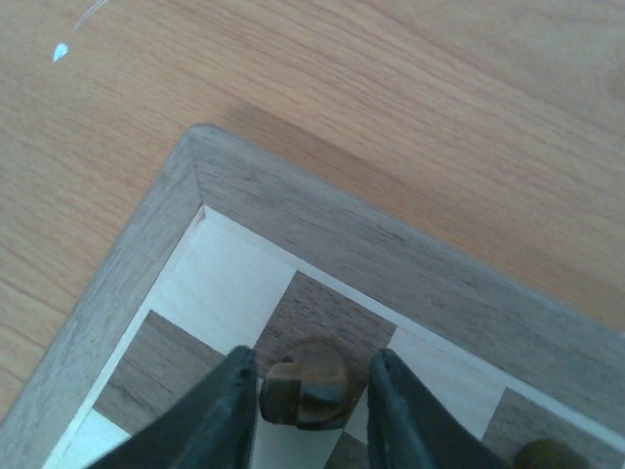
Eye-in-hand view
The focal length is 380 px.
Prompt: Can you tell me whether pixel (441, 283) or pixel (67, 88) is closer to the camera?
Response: Pixel (441, 283).

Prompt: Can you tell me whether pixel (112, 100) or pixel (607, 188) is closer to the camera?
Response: Pixel (607, 188).

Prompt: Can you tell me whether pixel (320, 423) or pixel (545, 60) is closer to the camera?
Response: Pixel (320, 423).

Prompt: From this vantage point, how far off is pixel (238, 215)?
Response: Approximately 11 centimetres.

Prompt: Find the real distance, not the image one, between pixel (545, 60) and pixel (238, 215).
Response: Approximately 12 centimetres.

